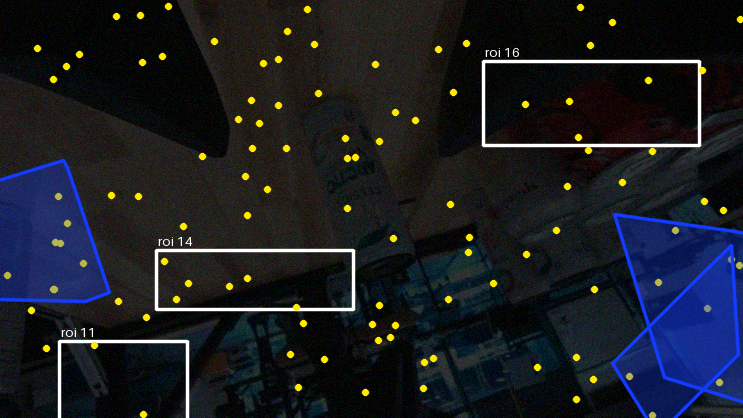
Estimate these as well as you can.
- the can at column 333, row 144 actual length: 159 millimetres.
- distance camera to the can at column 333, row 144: 306 millimetres.
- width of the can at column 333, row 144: 53 millimetres.
